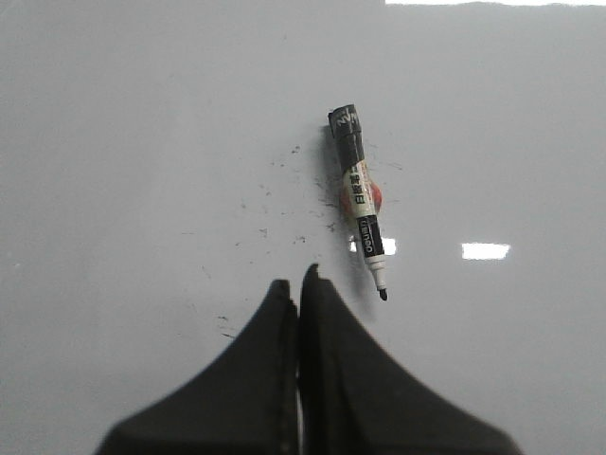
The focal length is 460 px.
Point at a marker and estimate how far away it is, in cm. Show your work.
Location: (344, 120)
Endpoints: (341, 107), (385, 299)
Size in the image = √((385 − 341)² + (299 − 107)²) = 197 px
Physical size ≈ 14.0 cm
Depth = focal length × physical size ÷ size in the image = 460 × 14.0 ÷ 197 = 32.7 cm
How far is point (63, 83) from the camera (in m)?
0.375
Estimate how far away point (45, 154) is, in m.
0.367
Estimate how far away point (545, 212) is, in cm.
34.2
